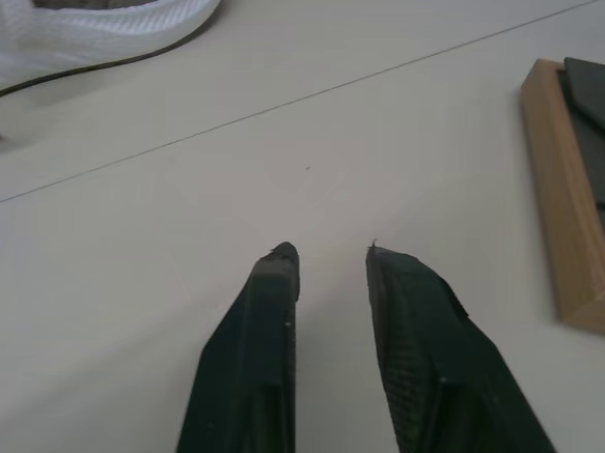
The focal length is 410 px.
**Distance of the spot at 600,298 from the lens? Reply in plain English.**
The spot at 600,298 sits 137 mm from the camera.

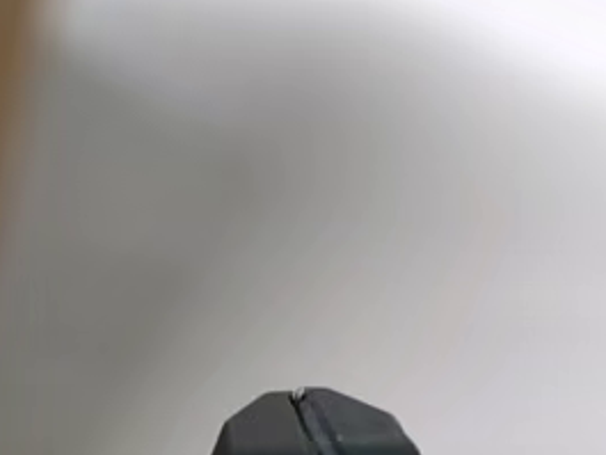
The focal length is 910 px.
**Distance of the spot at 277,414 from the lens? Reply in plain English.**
The spot at 277,414 sits 83 mm from the camera.

